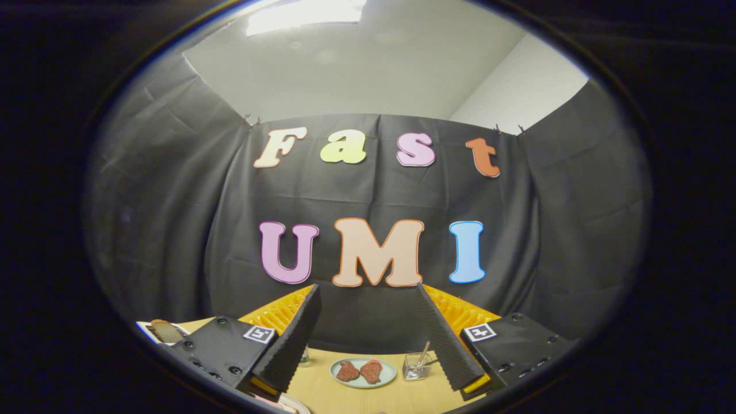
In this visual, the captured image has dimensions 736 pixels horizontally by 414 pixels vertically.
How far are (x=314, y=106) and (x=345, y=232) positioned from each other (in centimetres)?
187.6

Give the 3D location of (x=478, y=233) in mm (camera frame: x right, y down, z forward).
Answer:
(401, 82, 635)

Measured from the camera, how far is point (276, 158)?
2.548ft

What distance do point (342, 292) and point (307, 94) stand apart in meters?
2.080

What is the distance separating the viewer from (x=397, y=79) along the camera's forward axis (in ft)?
4.529

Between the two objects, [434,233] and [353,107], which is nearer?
[434,233]

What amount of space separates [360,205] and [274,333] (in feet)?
2.085

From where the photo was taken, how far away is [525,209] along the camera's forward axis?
62.1 centimetres

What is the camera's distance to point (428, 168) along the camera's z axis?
2.375 ft

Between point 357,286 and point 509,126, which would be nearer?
point 357,286

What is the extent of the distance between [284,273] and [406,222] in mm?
520

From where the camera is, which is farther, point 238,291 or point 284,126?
point 284,126

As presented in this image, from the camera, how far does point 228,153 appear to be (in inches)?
29.94

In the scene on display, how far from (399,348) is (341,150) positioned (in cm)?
98.4

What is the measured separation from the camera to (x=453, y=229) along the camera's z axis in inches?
25.50

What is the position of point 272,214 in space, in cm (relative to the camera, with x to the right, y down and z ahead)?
(-41.6, -0.1, 70.7)

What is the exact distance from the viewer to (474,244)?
0.626 m

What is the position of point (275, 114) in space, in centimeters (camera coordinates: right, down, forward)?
(-116.2, -137.6, 172.6)

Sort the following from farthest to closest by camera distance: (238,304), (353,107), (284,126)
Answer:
(353,107) > (284,126) > (238,304)

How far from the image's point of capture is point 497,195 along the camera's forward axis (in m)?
0.679

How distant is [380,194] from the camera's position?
2.290 feet

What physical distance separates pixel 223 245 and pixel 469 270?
1.060 meters

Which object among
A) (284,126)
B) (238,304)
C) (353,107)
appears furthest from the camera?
(353,107)
